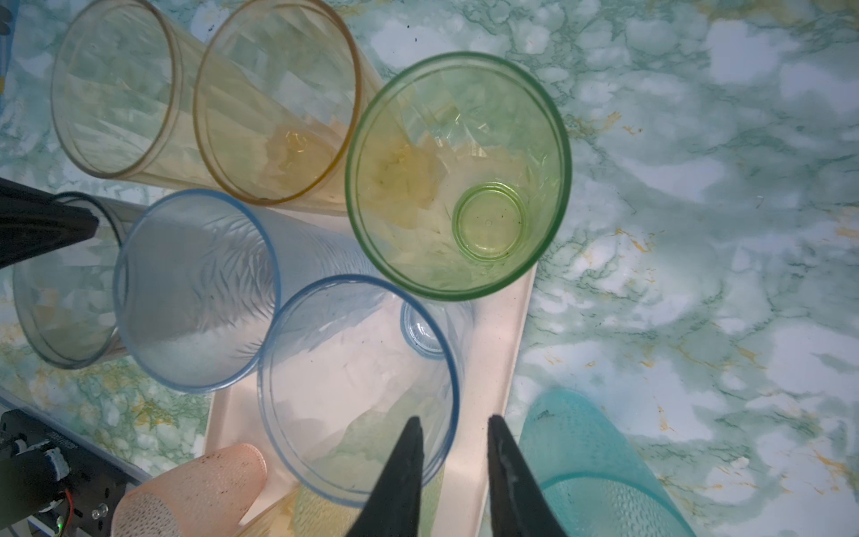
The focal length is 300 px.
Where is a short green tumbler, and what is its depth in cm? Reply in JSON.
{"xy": [472, 209], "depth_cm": 24.5}
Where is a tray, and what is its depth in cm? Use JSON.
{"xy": [502, 308], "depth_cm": 24.3}
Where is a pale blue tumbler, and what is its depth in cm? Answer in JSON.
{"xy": [604, 493], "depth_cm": 12.3}
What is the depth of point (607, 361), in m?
0.227
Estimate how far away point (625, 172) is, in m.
0.227
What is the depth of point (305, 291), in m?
0.112
